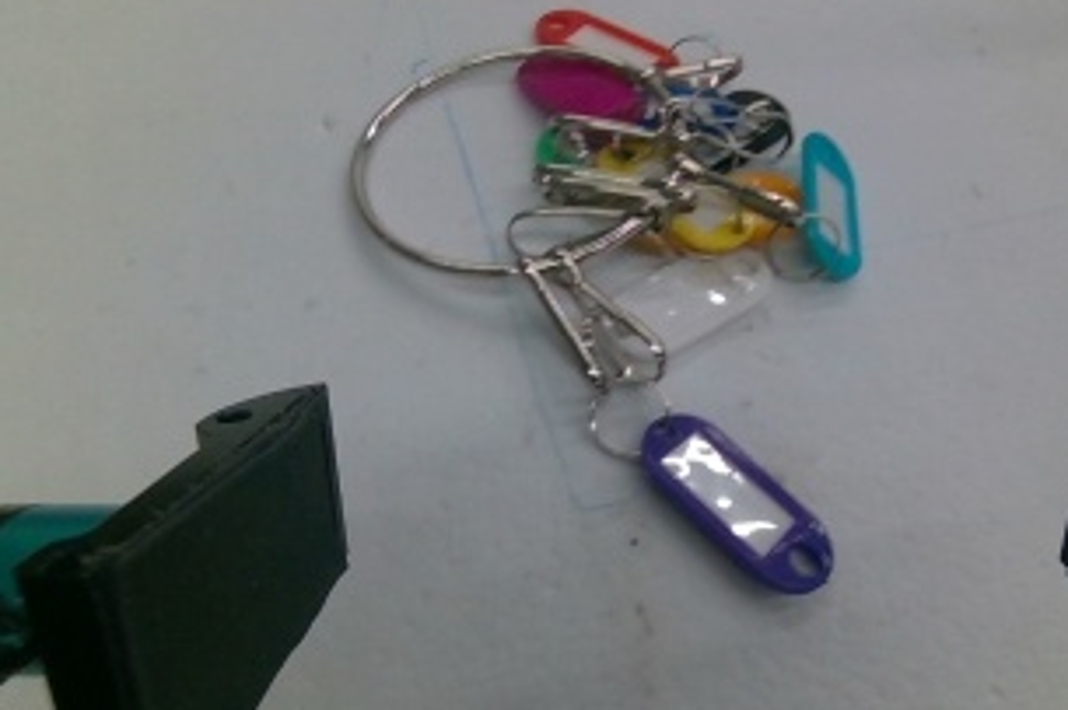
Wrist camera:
- So how long's the purple key tag (centimeters)? Format: JSON
- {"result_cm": 4.9}
- How far is the white mat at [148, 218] from me, looking through this camera (centimeters)? Format: JSON
- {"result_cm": 18.5}
- Give the depth of the purple key tag relative to the camera. Measure in centimeters. Format: JSON
- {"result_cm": 16.3}
